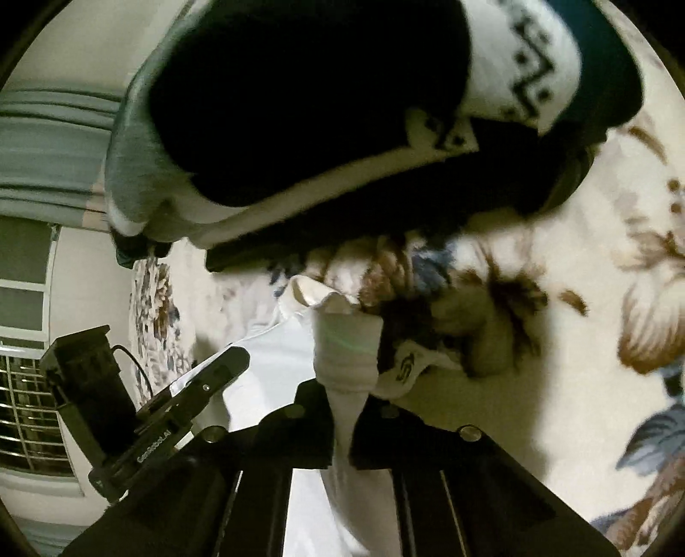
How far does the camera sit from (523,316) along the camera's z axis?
0.098 m

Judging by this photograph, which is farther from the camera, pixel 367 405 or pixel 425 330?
pixel 425 330

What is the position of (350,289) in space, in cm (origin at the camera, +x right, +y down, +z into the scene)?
(0.6, -0.1, 16.5)

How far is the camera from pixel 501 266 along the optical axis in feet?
0.351

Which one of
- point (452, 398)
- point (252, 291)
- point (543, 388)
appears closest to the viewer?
point (543, 388)

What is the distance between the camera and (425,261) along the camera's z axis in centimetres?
13.4

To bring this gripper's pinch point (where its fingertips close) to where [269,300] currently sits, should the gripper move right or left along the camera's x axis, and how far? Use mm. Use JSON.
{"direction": "left", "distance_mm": 60}

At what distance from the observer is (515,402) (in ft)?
0.308

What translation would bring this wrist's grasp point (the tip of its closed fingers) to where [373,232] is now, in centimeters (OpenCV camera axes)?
(1.8, -7.1, 2.2)

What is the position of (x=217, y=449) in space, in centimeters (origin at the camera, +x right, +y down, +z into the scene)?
(-3.6, 4.6, 6.0)

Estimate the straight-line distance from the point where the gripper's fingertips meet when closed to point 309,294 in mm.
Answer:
54

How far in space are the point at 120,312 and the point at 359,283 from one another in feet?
4.272

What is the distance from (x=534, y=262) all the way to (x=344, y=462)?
0.383ft

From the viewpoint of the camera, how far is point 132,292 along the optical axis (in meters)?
0.884

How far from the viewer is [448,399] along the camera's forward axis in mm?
117

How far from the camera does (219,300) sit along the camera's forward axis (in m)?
0.278

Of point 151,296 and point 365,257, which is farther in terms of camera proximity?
point 151,296

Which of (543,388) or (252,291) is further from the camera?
(252,291)

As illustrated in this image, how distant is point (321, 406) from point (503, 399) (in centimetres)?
8.5

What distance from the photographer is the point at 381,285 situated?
0.151 meters

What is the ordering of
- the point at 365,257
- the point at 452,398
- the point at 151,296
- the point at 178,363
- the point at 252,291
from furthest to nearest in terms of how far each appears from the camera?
the point at 151,296 > the point at 178,363 > the point at 252,291 > the point at 365,257 > the point at 452,398

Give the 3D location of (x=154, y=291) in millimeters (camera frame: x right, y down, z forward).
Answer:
(-458, 0, 532)

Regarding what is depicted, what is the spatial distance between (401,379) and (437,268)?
60 mm

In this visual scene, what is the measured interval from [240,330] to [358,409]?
0.185 m

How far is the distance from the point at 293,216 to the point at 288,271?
0.058 metres

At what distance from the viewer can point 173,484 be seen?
0.141 feet

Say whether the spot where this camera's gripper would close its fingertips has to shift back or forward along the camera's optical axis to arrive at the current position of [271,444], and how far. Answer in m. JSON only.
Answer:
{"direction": "back", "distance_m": 0.064}
